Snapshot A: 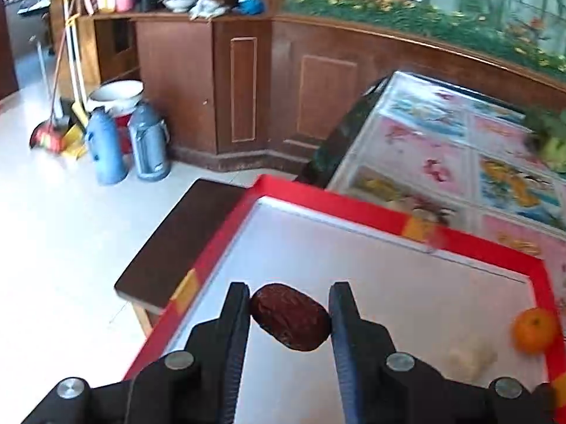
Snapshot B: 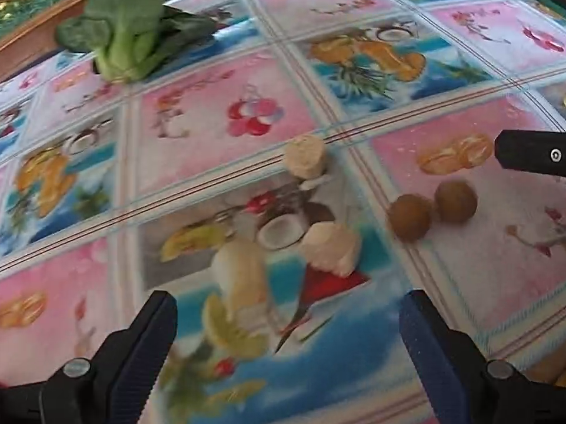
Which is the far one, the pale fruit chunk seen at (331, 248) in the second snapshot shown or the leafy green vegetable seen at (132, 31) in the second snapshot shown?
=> The leafy green vegetable is further.
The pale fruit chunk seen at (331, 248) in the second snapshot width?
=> Somewhere near 25 mm.
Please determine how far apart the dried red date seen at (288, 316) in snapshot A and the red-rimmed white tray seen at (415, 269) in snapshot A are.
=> Approximately 184 mm.
